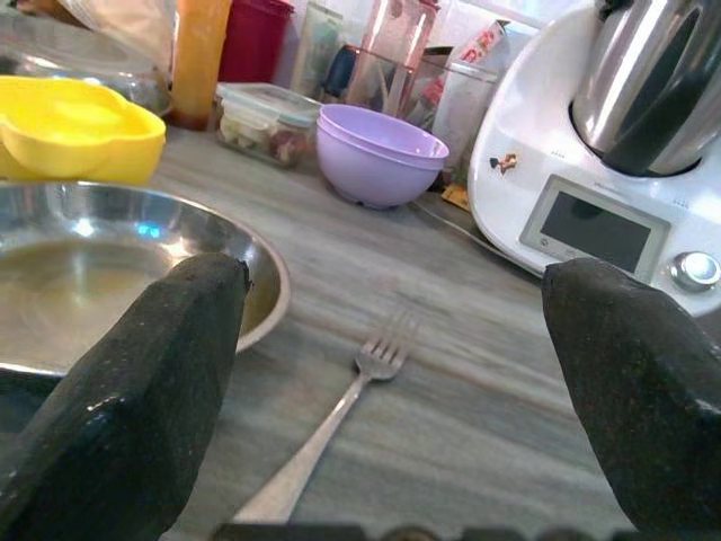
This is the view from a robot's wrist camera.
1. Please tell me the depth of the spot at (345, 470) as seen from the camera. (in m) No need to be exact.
0.19 m
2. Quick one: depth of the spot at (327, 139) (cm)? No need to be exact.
46 cm
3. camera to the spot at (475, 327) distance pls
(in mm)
332 mm
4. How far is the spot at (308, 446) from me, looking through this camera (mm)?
187 mm
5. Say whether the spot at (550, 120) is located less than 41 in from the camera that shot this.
yes
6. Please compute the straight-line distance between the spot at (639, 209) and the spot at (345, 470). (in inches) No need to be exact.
16 in
